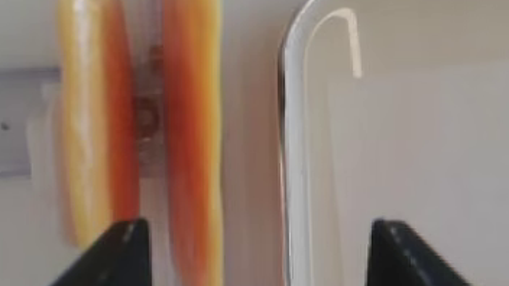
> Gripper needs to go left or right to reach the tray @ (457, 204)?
right
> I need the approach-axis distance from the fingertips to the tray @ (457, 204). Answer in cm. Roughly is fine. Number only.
11
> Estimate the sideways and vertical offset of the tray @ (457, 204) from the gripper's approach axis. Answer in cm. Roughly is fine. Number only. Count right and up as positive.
(7, -6)
